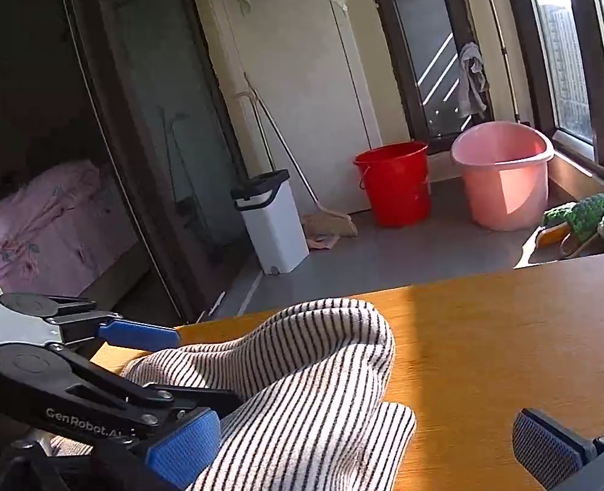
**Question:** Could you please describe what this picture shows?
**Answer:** Robot gripper fingers are handling a striped cloth on a wooden surface, with cleaning items standing on the floor behind it and a bed visible through a doorway to the left.

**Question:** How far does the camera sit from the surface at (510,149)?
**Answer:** 1.81 m

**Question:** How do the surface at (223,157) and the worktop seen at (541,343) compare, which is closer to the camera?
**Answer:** the worktop seen at (541,343)

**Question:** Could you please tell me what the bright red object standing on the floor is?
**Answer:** It is a bucket.

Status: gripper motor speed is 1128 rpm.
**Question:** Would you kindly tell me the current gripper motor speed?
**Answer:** The gripper motor speed is 1128 rpm.

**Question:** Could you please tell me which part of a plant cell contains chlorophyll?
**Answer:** The chloroplast.

